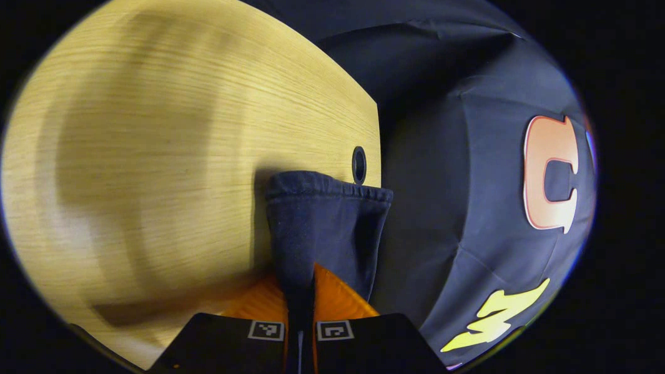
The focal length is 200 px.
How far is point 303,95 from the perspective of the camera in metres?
0.17

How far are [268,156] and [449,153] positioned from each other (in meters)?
0.39

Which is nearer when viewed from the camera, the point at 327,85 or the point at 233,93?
the point at 233,93

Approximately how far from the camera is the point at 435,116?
38.4cm

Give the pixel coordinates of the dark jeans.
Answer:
(325, 221)

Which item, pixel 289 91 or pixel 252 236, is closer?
pixel 252 236

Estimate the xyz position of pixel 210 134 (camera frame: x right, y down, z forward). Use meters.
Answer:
(-0.070, -0.035, 0.097)

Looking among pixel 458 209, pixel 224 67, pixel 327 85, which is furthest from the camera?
pixel 458 209

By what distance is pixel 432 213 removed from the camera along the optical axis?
0.40 metres

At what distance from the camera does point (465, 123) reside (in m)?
0.36

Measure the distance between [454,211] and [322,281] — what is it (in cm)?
37.7

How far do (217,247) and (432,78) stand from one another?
544mm

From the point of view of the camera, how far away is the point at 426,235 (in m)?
0.40

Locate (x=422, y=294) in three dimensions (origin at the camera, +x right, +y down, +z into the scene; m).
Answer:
(0.236, 0.299, 0.398)

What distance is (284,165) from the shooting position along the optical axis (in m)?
0.15

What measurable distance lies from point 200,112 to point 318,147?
0.393 ft

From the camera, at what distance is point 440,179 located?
0.39 meters

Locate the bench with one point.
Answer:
(156, 147)

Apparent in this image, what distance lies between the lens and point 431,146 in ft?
1.29
